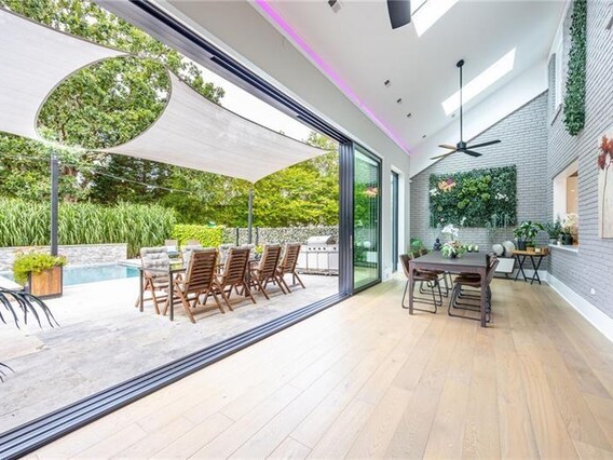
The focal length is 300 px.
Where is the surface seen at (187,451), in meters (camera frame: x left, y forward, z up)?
(0.63, 1.59, -1.18)

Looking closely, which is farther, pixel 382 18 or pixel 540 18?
pixel 540 18

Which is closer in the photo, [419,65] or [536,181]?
[419,65]

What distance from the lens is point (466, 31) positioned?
14.6ft

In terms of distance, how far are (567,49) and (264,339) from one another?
258 inches

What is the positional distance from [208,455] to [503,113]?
29.5 feet

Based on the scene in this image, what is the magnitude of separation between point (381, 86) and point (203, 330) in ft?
15.1

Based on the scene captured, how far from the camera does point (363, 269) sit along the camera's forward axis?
588cm

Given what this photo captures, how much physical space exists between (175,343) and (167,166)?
10818 mm

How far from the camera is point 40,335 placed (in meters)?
3.26

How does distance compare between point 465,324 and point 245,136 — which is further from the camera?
point 245,136

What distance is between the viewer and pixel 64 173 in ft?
32.3

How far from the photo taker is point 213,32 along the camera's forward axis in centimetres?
238

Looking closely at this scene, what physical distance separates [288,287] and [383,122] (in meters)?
3.98

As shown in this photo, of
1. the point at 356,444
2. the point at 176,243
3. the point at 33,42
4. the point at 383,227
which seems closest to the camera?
the point at 356,444

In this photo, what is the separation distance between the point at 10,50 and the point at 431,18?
15.3ft

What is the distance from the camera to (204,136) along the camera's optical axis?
4.64 metres

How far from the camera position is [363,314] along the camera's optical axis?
13.5 feet

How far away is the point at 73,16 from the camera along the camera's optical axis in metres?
7.99

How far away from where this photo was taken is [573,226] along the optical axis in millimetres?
5686

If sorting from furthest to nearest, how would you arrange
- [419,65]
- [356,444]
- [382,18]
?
[419,65] > [382,18] > [356,444]

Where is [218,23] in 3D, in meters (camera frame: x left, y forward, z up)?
(0.71, 2.43, 1.68)

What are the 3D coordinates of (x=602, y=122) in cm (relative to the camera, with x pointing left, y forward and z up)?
(-350, 353, 127)
